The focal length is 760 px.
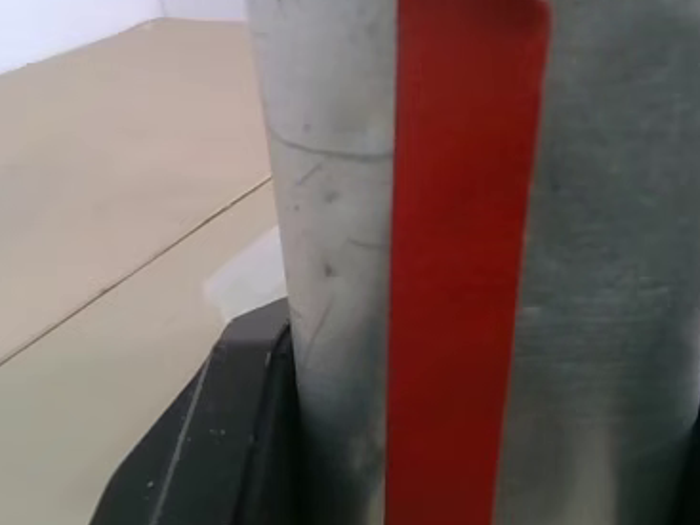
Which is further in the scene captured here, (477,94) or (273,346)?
(273,346)

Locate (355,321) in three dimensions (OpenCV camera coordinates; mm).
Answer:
(1, 5, 63)

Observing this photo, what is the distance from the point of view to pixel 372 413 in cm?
6.6

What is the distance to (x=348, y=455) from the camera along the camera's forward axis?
0.070 m

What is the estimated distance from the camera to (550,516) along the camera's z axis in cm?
6.7

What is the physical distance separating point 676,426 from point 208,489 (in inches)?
1.65

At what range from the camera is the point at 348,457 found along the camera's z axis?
0.230ft

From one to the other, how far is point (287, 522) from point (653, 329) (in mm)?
39

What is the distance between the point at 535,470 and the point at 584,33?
0.037m

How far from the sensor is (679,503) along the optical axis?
74 millimetres

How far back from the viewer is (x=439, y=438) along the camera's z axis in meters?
0.062

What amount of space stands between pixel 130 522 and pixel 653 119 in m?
0.052

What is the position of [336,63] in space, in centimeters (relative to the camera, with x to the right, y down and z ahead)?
(-0.1, -1.6, 5.8)

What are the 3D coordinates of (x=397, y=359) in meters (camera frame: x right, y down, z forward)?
(0.004, 0.008, 0.060)

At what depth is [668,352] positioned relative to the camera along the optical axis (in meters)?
0.061

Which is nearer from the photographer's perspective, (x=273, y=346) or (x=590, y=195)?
(x=590, y=195)

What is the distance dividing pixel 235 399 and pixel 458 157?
3.1 centimetres

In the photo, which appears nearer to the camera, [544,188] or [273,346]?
[544,188]

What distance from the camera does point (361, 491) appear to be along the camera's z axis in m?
0.071

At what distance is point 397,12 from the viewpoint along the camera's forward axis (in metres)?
0.055
